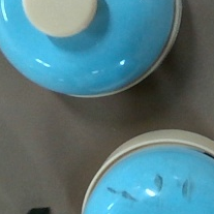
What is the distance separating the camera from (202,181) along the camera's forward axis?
119 mm

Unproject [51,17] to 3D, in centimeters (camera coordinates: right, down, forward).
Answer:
(-1.4, -2.4, 10.9)

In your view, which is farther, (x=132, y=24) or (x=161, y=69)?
(x=161, y=69)

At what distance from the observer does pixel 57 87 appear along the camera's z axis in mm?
127

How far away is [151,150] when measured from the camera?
0.130 m

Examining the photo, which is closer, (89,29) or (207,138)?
(89,29)

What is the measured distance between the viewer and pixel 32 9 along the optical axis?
0.109m

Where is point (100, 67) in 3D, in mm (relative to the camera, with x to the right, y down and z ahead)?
(-2, -12, 118)

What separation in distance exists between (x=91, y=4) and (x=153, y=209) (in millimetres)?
60

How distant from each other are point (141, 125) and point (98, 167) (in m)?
0.023

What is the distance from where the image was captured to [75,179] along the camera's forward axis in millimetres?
160

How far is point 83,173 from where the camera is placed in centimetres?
15.9

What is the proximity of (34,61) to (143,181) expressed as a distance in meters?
0.047

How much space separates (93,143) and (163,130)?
2.7 centimetres

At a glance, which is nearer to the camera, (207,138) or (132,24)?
(132,24)

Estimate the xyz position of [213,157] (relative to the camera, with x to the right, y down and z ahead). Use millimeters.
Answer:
(36, 17, 133)

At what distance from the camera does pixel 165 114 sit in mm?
148

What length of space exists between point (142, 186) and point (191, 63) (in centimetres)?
4.9

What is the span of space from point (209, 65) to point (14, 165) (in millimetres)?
84

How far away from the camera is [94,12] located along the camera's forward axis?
0.350 feet

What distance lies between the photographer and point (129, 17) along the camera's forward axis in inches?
4.44
